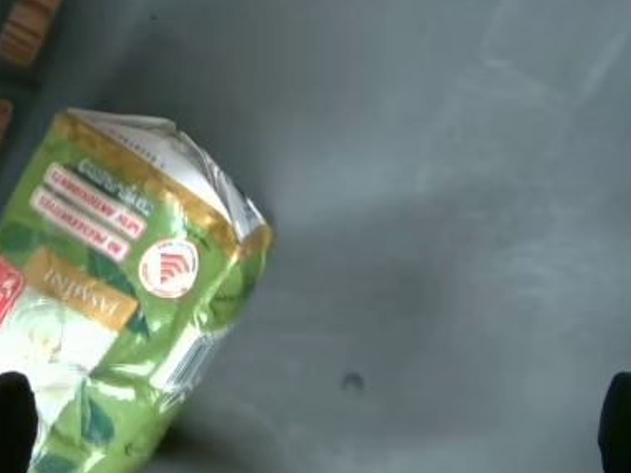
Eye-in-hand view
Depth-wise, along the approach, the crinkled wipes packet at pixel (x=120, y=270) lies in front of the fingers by 3.0 cm.
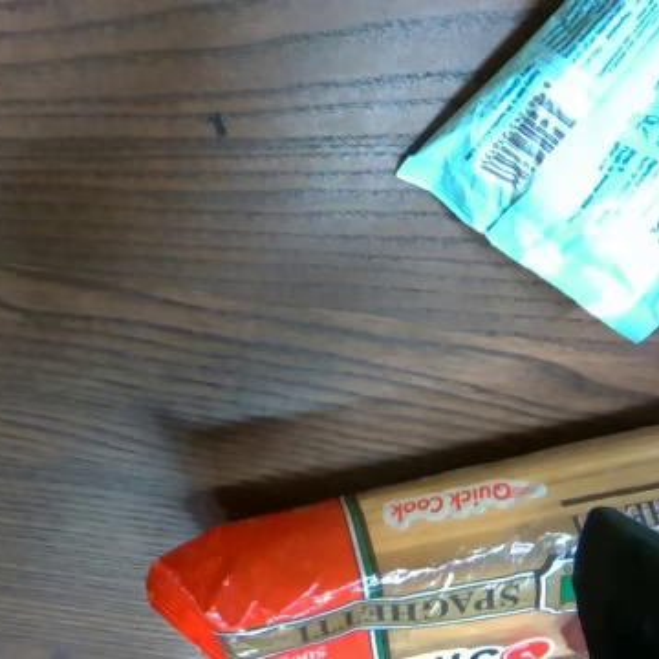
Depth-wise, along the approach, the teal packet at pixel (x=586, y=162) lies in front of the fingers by 9.4 cm.
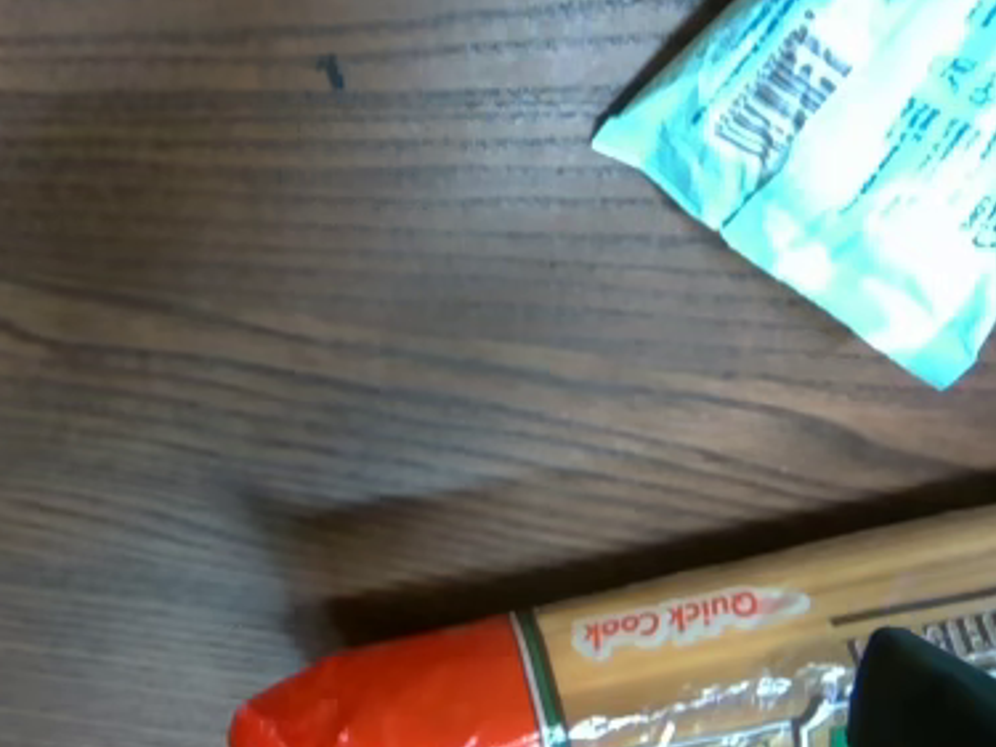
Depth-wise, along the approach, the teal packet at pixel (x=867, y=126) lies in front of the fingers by 9.3 cm.
